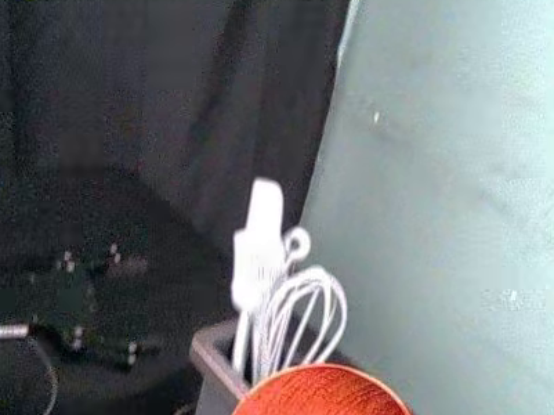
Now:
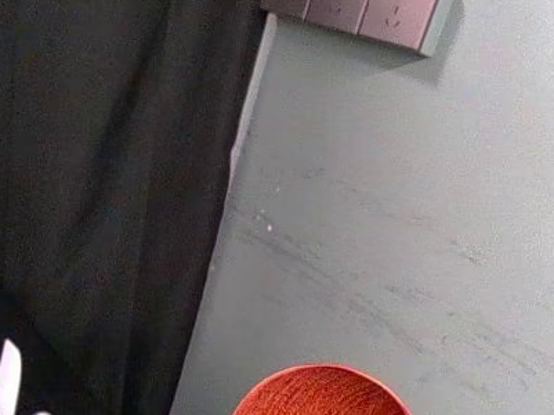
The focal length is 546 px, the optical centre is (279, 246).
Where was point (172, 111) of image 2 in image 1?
[283, 9]
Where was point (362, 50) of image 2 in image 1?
out of view
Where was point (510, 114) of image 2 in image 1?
out of view
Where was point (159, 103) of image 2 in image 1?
[272, 1]
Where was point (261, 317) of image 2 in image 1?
[367, 202]
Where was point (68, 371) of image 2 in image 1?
[213, 246]
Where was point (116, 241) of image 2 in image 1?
[233, 136]
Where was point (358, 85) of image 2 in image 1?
out of view
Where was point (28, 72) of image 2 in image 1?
out of view
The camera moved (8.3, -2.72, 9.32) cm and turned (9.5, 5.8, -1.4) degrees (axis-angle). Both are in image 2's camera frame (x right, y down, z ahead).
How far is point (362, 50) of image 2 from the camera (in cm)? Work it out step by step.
In image 1: out of view, so can't triangulate
Depth by eye ~ 70.8 cm
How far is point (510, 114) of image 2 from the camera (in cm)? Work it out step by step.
In image 1: out of view, so can't triangulate
Depth by eye ~ 59.8 cm
